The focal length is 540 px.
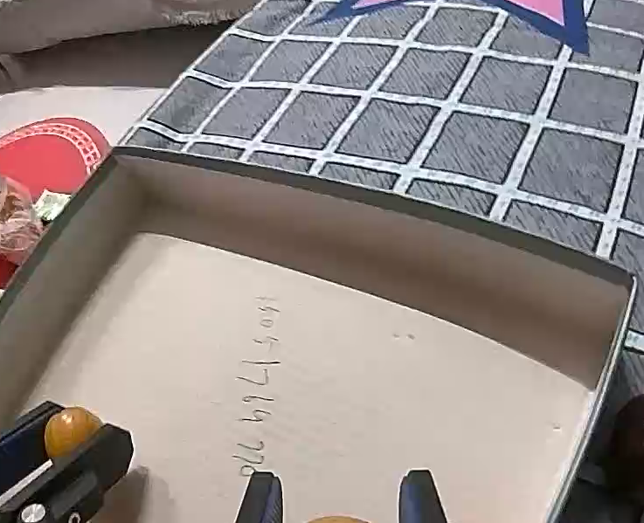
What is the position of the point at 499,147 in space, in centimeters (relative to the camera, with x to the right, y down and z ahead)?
(6.8, -4.6, 19.9)

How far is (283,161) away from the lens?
0.23 metres

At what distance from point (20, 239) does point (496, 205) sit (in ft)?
1.82

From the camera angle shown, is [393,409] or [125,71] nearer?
[393,409]

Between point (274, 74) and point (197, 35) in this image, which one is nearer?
point (274, 74)

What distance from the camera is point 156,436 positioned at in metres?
0.17

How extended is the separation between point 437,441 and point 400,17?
0.23 meters

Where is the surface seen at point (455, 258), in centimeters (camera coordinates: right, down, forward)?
(3.8, -0.1, 15.2)

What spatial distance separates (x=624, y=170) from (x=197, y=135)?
19.5 cm

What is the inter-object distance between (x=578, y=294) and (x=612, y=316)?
0.036 feet

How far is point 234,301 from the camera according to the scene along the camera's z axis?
19.0 centimetres

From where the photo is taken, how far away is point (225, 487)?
0.15m

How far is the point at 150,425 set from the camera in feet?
0.56

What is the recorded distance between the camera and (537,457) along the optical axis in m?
0.13

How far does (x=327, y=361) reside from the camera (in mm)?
165

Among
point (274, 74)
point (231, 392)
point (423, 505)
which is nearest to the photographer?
point (423, 505)

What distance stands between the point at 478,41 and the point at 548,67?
0.04 m

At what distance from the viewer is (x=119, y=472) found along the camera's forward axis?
0.497ft

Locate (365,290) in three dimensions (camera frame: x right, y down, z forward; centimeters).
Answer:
(1.4, 0.9, 17.5)

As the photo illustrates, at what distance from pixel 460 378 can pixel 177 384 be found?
0.311 ft

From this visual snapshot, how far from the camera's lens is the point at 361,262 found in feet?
0.57

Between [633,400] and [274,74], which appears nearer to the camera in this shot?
[633,400]

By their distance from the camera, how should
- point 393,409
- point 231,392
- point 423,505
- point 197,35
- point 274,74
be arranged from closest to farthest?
point 423,505, point 393,409, point 231,392, point 274,74, point 197,35
